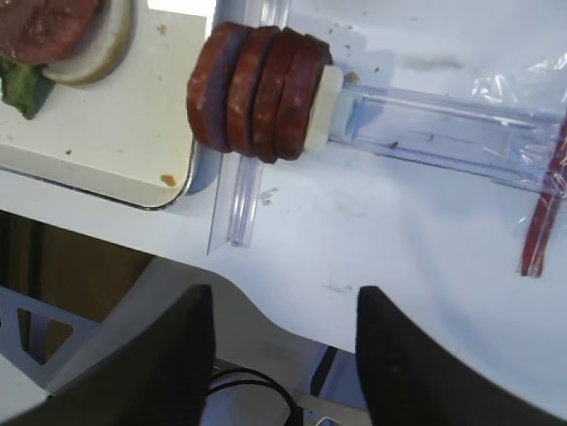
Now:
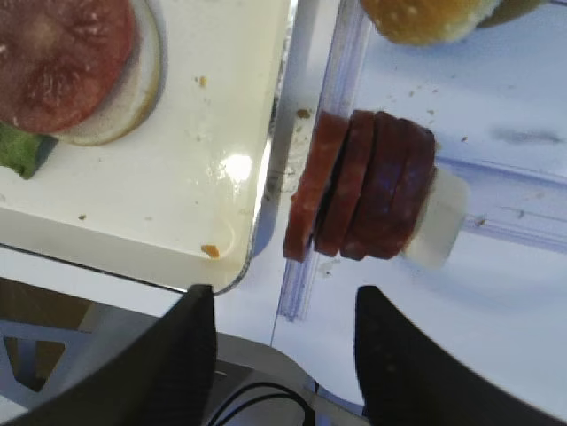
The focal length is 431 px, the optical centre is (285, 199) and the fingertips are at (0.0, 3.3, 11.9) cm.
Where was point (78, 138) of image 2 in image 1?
[64, 76]
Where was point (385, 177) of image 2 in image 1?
[276, 68]
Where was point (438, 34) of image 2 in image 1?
out of view
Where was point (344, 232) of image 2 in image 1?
[245, 121]
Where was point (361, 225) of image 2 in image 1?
[258, 112]
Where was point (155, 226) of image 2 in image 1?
[125, 159]
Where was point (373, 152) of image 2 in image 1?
[269, 50]
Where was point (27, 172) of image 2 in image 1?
[29, 111]
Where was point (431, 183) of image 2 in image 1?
[320, 77]
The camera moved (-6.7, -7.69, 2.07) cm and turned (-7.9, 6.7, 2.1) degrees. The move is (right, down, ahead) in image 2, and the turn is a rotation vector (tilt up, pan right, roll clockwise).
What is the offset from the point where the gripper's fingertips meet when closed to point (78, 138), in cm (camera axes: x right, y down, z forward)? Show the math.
Same point in image 1: (64, 76)
Lens distortion: small
Without the rotation = (64, 76) rotated by (7.9, -6.7, -2.1) degrees = (-24, 7)
Disparity in y = 7 - 138 = -131 px
Pixels from centre = 7 - 199 = -192 px
Depth = (focal length * move down - pixels from centre * move ahead) / disparity = (431 * (-7.69) - (-192) * 2.07) / (-131) = (-3314.39 - (-397.44)) / (-131) = -2916.95 / (-131) = 22.3 cm
Right of the camera = (x - centre x) * depth / focal length = (78 - 285) * 22.3 / 431 = -10.7 cm
Down from the camera = (y - centre y) * depth / focal length = (138 - 199) * 22.3 / 431 = -3.2 cm
From the fingertips = (right, down, depth) - fingertips = (-10.7, -3.2, 22.3) - (0.0, 3.3, 11.9) = (-10.7, -6.5, 10.4) cm
Between the fingers? no
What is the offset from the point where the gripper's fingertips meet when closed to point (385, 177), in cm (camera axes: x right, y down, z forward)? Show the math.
Same point in image 1: (276, 68)
Lens distortion: small
Without the rotation = (276, 68) rotated by (7.9, -6.7, -2.1) degrees = (217, -1)
Disparity in y = -1 - 177 = -178 px
Pixels from centre = -1 - 199 = -200 px
Depth = (focal length * move down - pixels from centre * move ahead) / disparity = (431 * (-7.69) - (-200) * 2.07) / (-178) = (-3314.39 - (-414)) / (-178) = -2900.39 / (-178) = 16.3 cm
Right of the camera = (x - centre x) * depth / focal length = (385 - 285) * 16.3 / 431 = 3.8 cm
Down from the camera = (y - centre y) * depth / focal length = (177 - 199) * 16.3 / 431 = -0.8 cm
From the fingertips = (right, down, depth) - fingertips = (3.8, -0.8, 16.3) - (0.0, 3.3, 11.9) = (3.8, -4.1, 4.4) cm
Between the fingers? no
